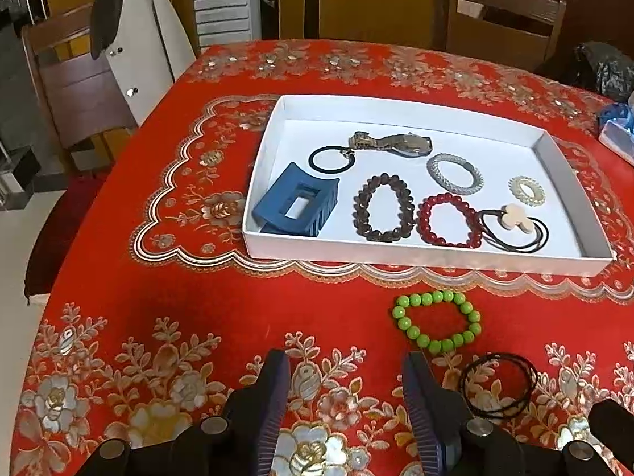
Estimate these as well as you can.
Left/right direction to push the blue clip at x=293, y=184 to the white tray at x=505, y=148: right.
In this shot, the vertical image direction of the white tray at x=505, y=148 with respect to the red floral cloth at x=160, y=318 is up.
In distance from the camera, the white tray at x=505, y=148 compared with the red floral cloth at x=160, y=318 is farther.
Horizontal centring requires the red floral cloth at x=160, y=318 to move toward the right.
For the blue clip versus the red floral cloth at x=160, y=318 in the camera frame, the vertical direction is up.
